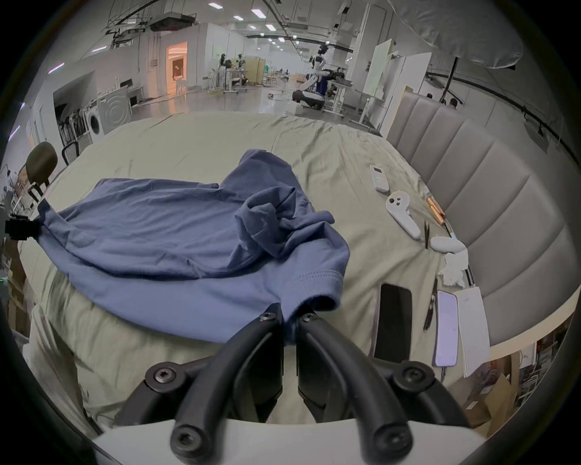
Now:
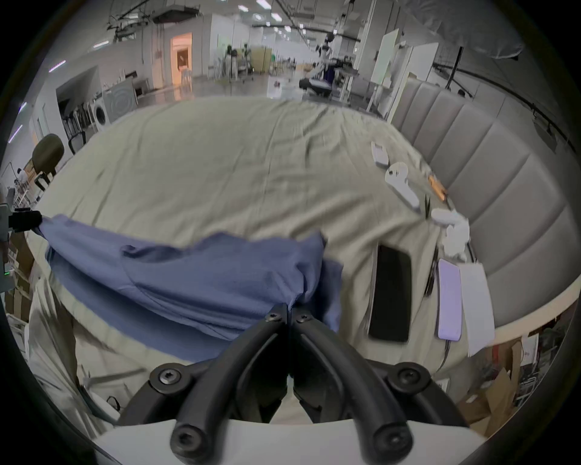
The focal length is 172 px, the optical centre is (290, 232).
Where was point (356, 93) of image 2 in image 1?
[348, 105]
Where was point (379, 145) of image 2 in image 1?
[378, 169]
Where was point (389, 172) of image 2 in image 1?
[390, 199]
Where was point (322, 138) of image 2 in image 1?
[321, 162]
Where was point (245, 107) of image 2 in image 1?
[240, 124]
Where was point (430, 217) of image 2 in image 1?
[430, 245]
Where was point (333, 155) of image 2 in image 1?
[333, 183]
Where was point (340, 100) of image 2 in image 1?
[333, 112]
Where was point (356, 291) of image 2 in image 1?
[358, 338]
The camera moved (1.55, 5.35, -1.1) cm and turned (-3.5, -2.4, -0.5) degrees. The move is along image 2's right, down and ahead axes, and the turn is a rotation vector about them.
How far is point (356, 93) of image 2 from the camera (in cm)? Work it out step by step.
Match in image 1: (348, 105)
Lens distortion: too large to triangulate
Estimated depth ≈ 370.9 cm
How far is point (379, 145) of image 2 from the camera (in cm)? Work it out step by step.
Match in image 1: (378, 169)
Lens distortion: too large to triangulate
Estimated depth ≈ 51.7 cm
